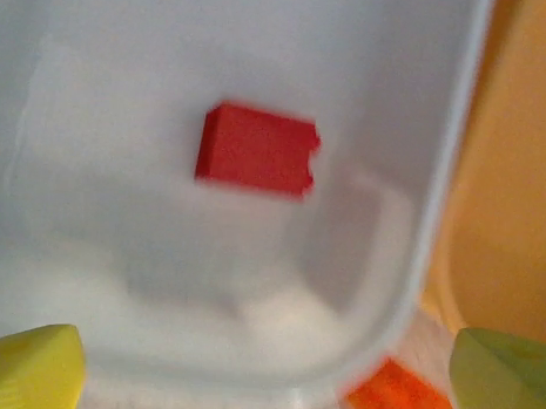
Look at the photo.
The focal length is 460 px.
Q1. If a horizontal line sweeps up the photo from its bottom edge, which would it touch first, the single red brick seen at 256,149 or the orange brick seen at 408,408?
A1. the orange brick

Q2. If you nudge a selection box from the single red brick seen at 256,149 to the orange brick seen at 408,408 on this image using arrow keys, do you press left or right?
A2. right

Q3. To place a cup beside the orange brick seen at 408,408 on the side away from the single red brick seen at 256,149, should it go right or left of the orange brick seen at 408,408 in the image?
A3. right

